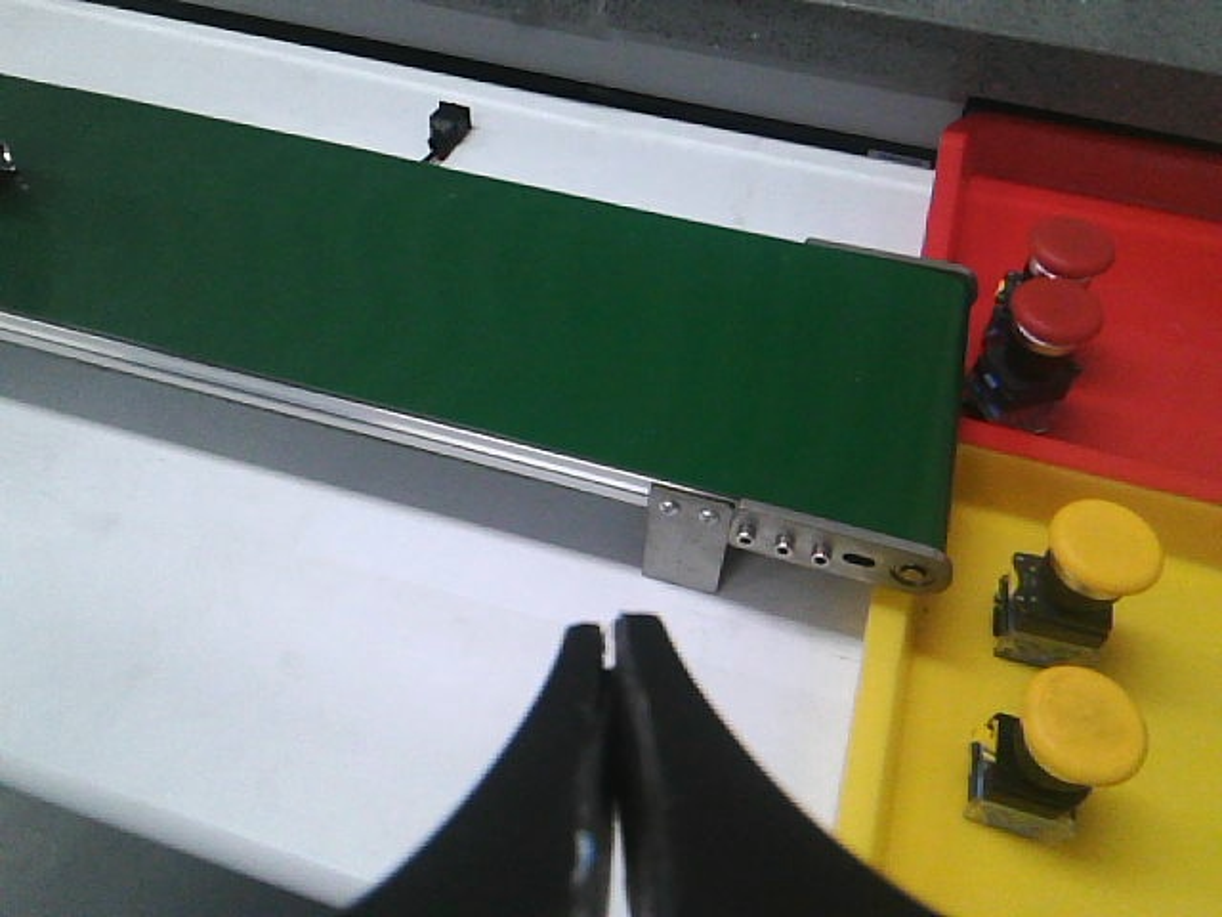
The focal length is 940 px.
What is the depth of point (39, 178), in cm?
46.2
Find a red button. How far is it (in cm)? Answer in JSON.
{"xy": [1072, 249], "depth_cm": 42.2}
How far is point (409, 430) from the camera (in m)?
0.376
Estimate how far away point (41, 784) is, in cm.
35.7
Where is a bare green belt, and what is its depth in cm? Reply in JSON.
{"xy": [631, 354], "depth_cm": 39.4}
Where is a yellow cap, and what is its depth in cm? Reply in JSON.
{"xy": [1083, 730], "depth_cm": 29.1}
